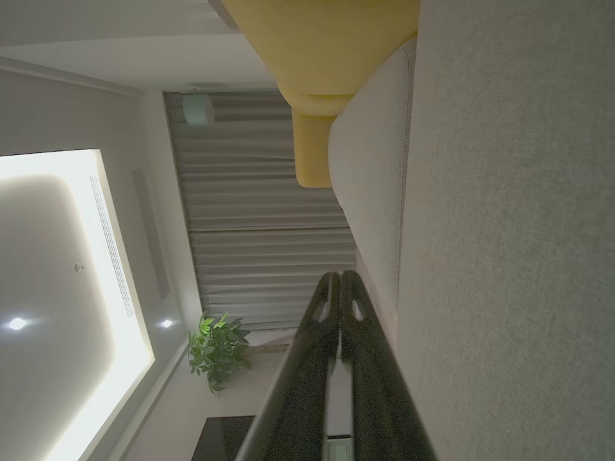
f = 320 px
- Could you figure out which of the spot at (512, 225) and the spot at (18, 172) is farther away?
- the spot at (18, 172)
- At what distance from the camera does the spot at (72, 175) appear?
- 2.62 m
- How much distance lies between the spot at (512, 225) and the spot at (79, 231), point to point?
- 3.12 m
